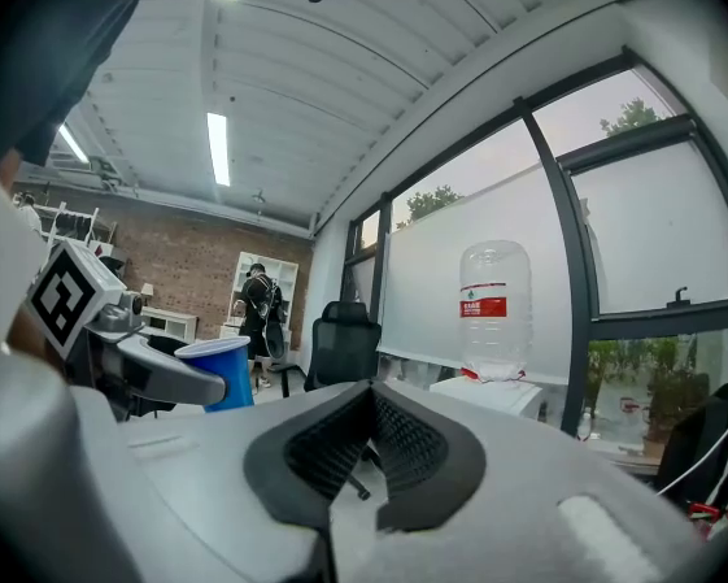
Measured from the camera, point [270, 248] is 309 centimetres away.
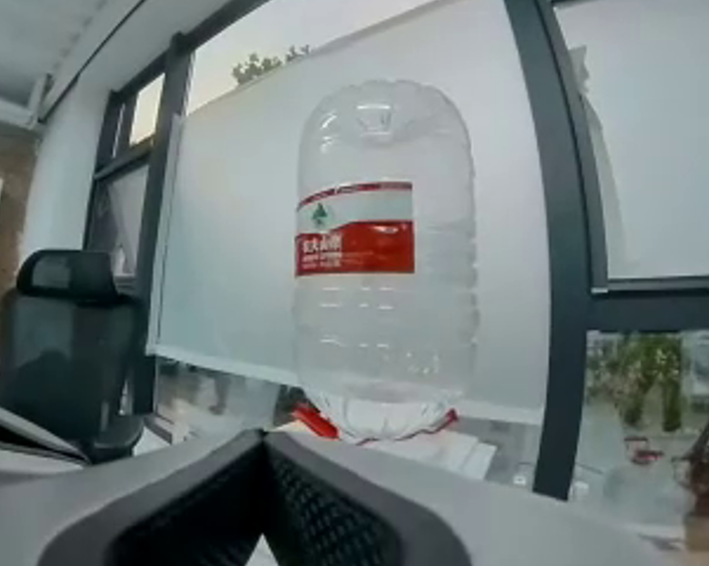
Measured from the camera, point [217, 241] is 134 centimetres away.
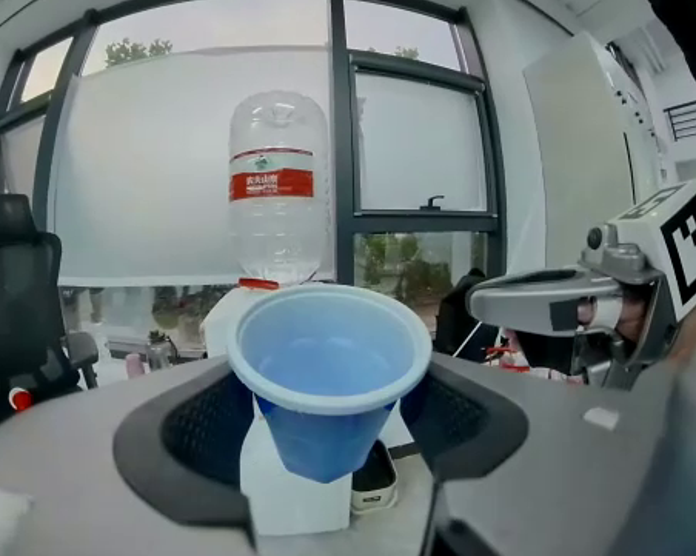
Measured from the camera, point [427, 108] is 99 centimetres away.
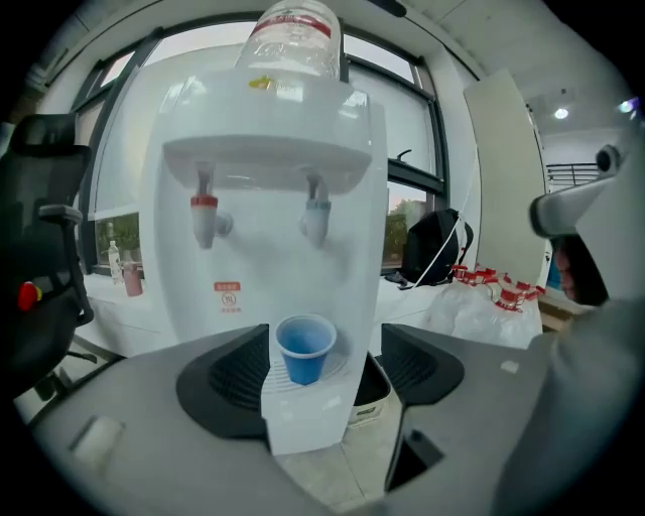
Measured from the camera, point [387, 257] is 100 centimetres away.
